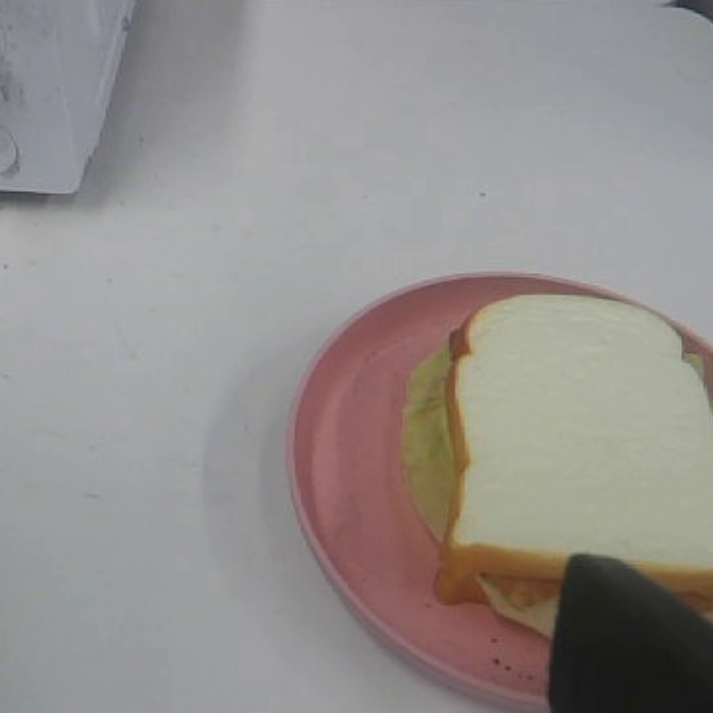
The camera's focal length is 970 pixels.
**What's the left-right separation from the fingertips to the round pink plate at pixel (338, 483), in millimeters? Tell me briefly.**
Maybe 36 millimetres to the right.

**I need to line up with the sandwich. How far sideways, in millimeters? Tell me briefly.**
Probably 130 millimetres to the right.

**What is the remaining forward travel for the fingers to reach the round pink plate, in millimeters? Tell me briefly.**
276 millimetres along the approach axis.

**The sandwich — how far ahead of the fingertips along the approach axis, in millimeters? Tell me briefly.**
The sandwich: 241 millimetres.

